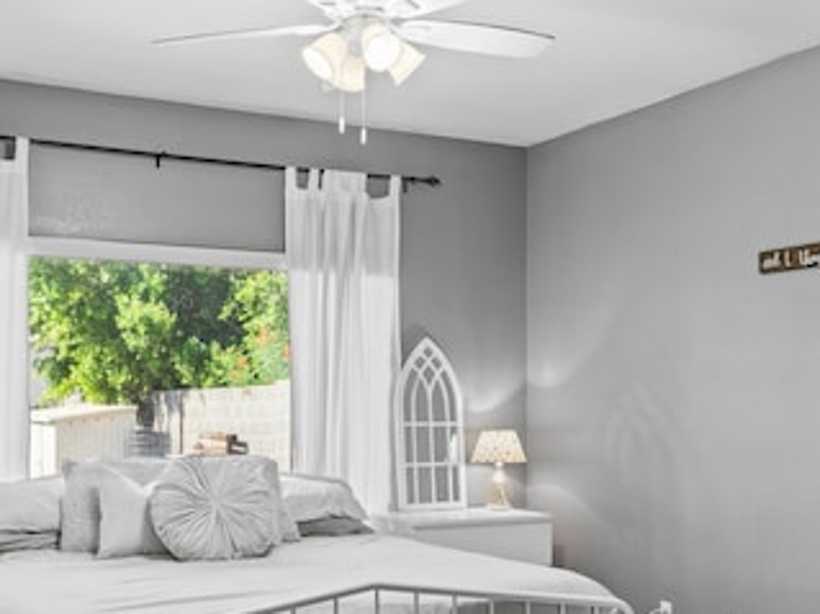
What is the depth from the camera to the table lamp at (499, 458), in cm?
534.8
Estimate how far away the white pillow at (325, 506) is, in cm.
470.7
